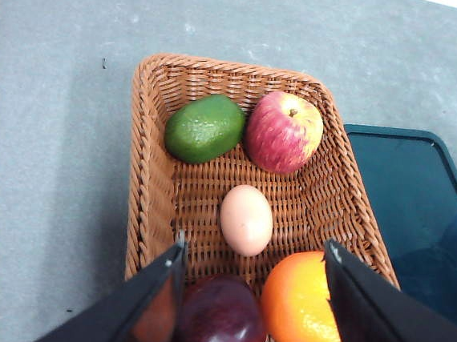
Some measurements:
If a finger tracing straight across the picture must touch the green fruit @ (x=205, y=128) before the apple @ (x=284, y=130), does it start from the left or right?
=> left
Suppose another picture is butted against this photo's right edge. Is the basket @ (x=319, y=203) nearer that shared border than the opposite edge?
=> yes
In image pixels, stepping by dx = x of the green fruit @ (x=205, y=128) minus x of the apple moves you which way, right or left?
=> left
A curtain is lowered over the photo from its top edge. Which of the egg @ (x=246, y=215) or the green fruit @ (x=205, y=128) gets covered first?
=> the green fruit
